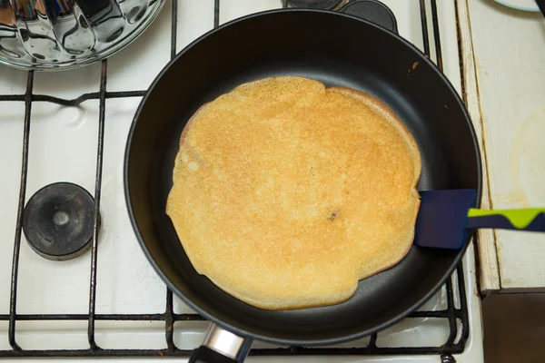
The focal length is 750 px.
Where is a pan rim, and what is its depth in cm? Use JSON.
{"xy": [272, 338], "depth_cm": 54.8}
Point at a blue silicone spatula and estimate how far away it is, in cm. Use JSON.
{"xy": [462, 218], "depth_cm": 55.3}
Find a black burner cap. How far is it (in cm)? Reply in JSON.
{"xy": [59, 220], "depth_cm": 63.1}
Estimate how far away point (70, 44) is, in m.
0.632
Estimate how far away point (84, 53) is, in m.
0.637
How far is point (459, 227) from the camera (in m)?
0.555
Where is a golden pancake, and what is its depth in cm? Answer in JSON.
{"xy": [293, 192], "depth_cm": 62.7}
